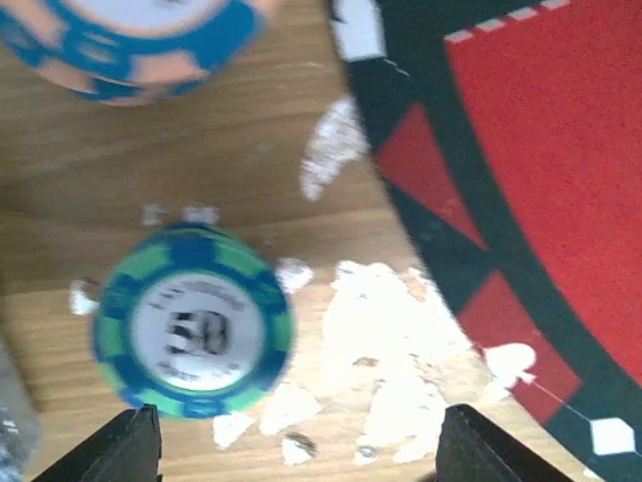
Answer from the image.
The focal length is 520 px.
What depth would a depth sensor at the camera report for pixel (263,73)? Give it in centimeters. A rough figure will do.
12 centimeters
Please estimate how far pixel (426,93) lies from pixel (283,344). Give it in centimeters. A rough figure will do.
7 centimeters
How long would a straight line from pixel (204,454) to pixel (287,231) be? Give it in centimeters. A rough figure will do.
7 centimeters
